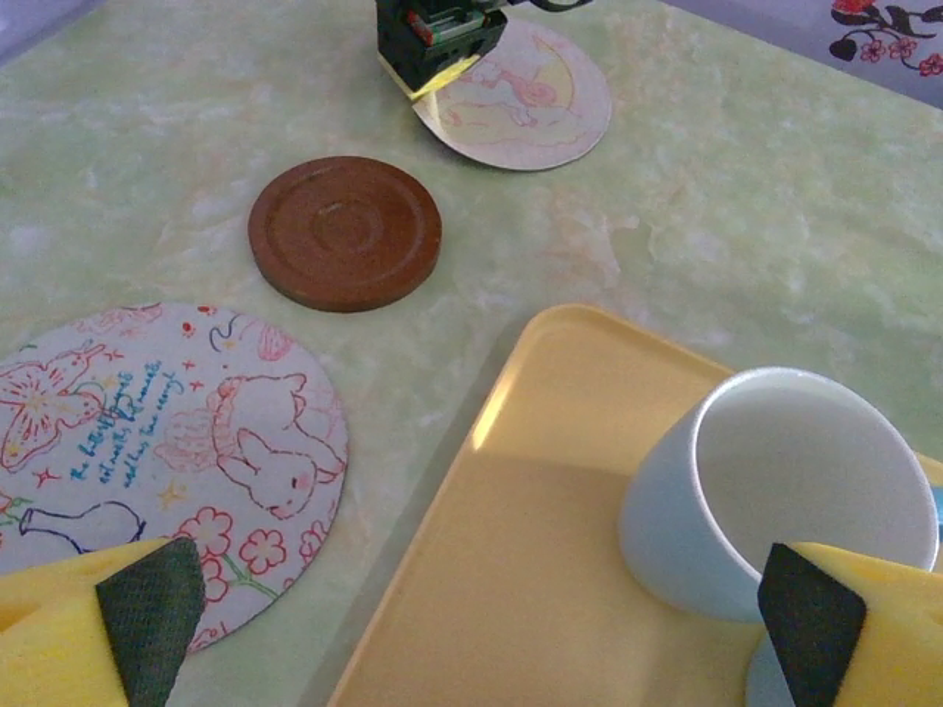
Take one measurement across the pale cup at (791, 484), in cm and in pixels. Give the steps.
True size ≈ 11.1 cm
Opposite edges: (622, 537), (909, 448)
Size in the image = √((909 - 622)² + (537 - 448)²) = 300 px
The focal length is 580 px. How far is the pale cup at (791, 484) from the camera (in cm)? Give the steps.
Depth = focal length · true size / size in the image = 580 · 11.1 / 300 = 21.5 cm
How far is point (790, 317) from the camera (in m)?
0.353
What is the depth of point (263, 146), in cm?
37.1
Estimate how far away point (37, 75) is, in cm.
37.7
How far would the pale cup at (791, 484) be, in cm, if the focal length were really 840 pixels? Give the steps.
Depth = focal length · true size / size in the image = 840 · 11.1 / 300 = 31.1 cm
